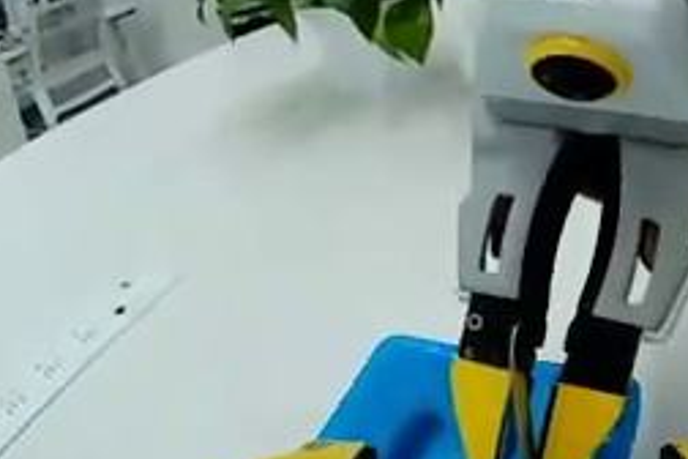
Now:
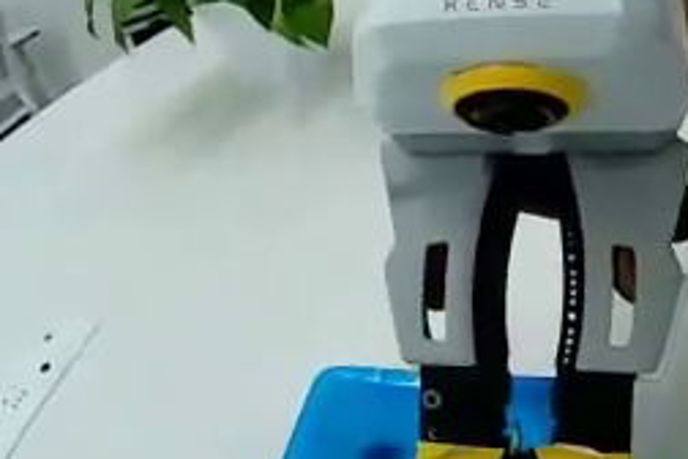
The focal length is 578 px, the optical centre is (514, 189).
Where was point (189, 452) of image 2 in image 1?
[247, 398]
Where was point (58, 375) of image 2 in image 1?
[131, 319]
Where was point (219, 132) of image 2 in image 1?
[311, 128]
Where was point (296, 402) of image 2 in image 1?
[357, 363]
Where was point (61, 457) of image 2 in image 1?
[122, 387]
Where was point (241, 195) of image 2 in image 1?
[327, 186]
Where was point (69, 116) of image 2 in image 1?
[164, 93]
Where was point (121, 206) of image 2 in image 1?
[210, 180]
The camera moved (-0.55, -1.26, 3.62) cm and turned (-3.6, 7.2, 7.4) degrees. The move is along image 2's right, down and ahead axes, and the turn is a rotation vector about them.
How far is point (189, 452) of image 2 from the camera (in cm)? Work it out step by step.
Match in image 1: (247, 398)
Lens distortion: too large to triangulate
Depth by eye ~ 24.1 cm
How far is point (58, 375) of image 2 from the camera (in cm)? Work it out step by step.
Match in image 1: (131, 319)
Lens distortion: too large to triangulate
Depth by eye ~ 28.0 cm
